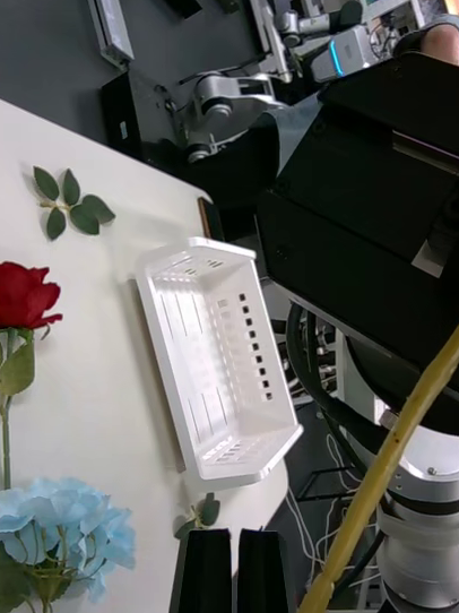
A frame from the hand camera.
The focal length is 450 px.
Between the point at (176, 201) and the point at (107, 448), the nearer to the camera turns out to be the point at (107, 448).
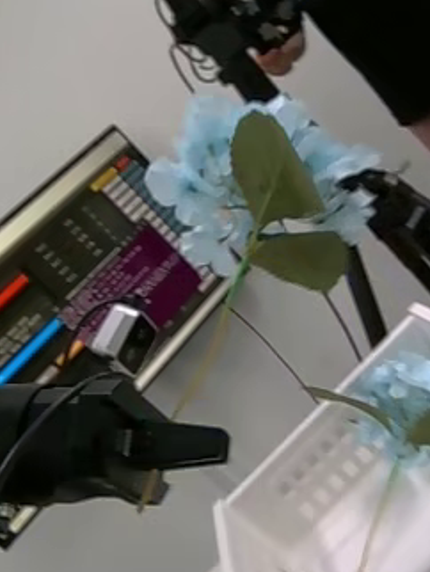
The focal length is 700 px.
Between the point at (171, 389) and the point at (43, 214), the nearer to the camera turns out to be the point at (43, 214).
